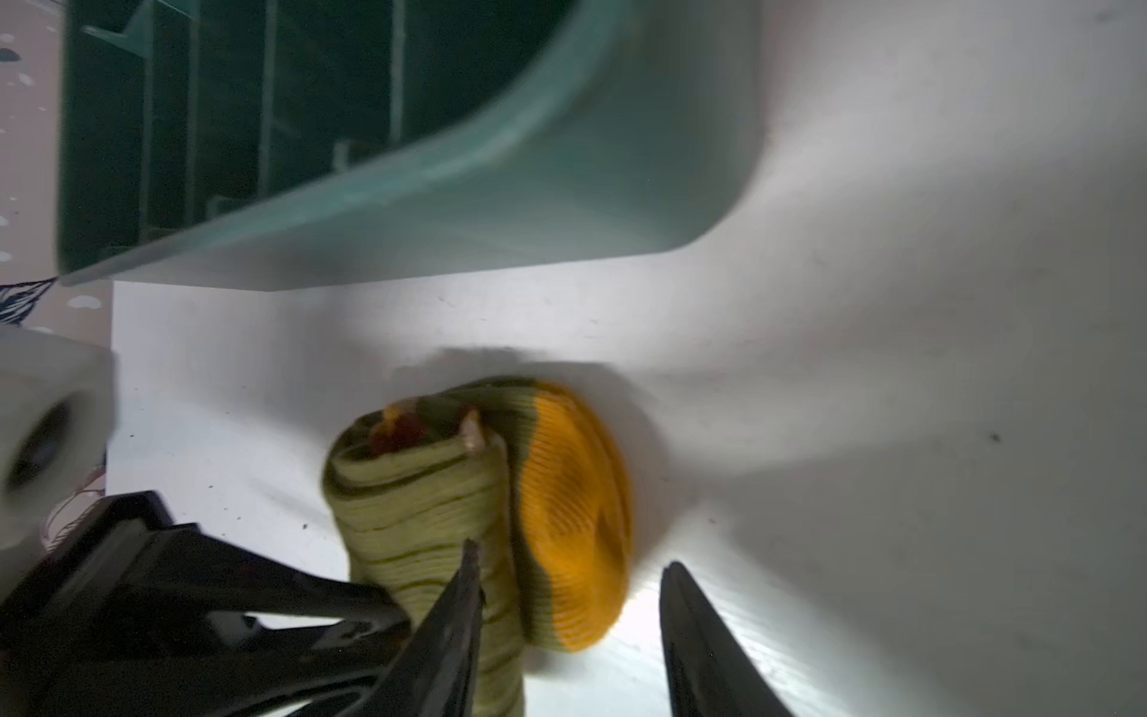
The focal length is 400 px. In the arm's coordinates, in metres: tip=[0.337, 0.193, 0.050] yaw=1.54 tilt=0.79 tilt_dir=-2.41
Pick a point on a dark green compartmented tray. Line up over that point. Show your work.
Dark green compartmented tray: at (292, 143)
Spot straight below the gripper: (611, 550)
Gap right in the picture ≈ -0.070 m
Gap up in the picture ≈ 0.107 m
Picture right, in the arm's axes = (cos(yaw), sin(yaw)) = (cos(1.54), sin(1.54)) = (0.031, 1.000)
Picture up, in the arm's axes = (-sin(yaw), cos(yaw)) = (-1.000, 0.031)
Move = gap right * picture right + gap up * picture up = -0.070 * (0.031, 1.000) + 0.107 * (-1.000, 0.031) = (-0.109, -0.067) m
New position = tip + move = (0.337, 0.193) + (-0.109, -0.067) = (0.228, 0.126) m
Distance to move = sqrt((-0.109)^2 + (-0.067)^2) = 0.128 m
Lined up already (within 0.02 m)? 0.128 >= 0.02, so no
